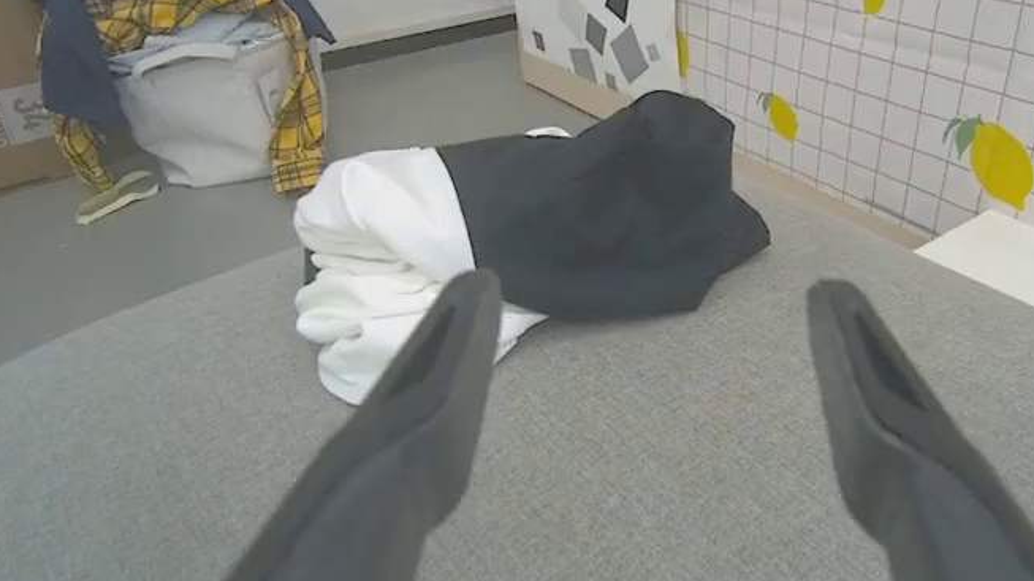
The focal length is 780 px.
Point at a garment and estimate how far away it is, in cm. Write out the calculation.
Pixel: (607, 217)
Edges: (473, 252), (731, 185)
Apparent size = √((731 - 473)² + (252 - 185)²) = 267 px
Actual size ≈ 12.7 cm
Distance from the camera = focal length × actual size / apparent size = 780 × 12.7 / 267 = 37.1 cm
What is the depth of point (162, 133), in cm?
129.8
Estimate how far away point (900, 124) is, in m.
0.962
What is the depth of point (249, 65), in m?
1.269
